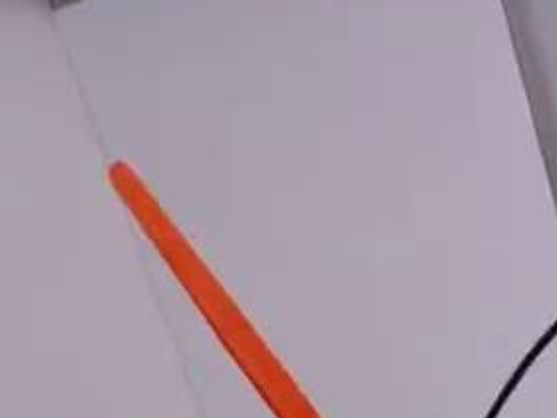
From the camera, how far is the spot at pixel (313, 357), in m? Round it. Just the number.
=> 0.86
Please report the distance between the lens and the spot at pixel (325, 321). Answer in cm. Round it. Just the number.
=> 84
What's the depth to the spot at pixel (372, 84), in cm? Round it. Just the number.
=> 76
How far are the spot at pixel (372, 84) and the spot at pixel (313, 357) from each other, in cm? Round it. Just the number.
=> 30
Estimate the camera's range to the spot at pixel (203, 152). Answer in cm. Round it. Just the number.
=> 82
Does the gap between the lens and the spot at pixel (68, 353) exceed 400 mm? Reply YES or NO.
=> YES
